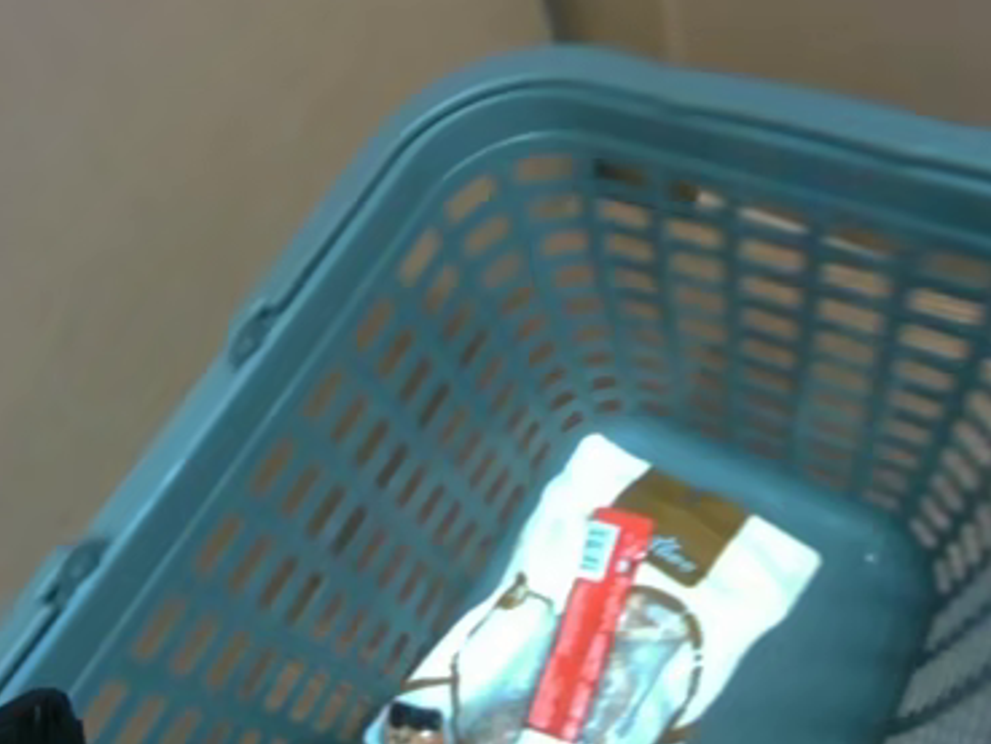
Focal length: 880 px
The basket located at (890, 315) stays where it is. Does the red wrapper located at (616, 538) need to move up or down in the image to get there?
up

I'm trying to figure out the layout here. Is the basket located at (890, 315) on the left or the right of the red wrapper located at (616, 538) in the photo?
right

